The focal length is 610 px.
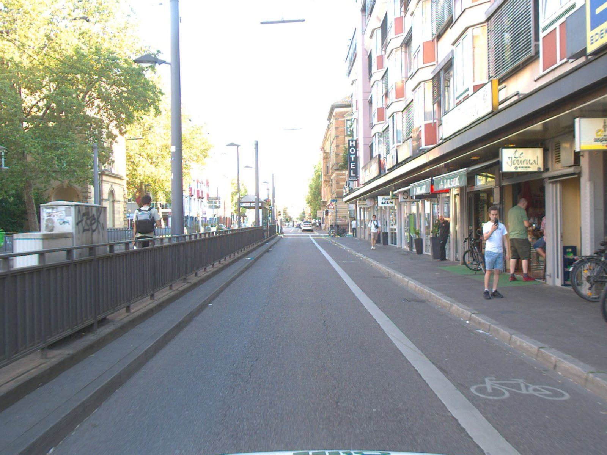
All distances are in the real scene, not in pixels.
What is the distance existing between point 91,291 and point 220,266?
10173 mm

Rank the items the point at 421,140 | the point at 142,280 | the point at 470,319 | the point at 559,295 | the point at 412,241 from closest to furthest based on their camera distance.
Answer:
1. the point at 142,280
2. the point at 470,319
3. the point at 559,295
4. the point at 421,140
5. the point at 412,241

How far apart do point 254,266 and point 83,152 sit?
24977 millimetres

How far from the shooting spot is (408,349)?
24.6 ft

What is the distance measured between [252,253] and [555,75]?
56.4ft

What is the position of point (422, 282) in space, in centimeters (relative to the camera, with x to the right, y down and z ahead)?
(281, 124, 1443)

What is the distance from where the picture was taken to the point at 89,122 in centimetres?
4794

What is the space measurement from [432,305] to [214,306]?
13.1 feet

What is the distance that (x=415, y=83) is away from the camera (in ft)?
81.1

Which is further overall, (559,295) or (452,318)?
(559,295)

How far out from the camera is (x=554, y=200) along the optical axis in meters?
12.9

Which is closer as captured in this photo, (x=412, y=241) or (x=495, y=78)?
(x=495, y=78)

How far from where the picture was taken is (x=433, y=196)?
24574 mm

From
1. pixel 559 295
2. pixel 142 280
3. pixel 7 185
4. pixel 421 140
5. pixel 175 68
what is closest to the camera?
pixel 142 280

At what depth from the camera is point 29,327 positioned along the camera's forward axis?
17.4ft

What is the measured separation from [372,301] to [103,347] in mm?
6361

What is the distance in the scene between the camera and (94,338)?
6.49 meters

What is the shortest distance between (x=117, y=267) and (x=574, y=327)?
6.05 meters

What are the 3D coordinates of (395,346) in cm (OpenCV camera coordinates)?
(115, 143, 770)

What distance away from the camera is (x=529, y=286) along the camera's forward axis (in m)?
12.4

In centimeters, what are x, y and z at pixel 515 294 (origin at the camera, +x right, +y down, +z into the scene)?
(397, 120, 1146)

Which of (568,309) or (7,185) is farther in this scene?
(7,185)

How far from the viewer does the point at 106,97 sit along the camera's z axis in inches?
1779
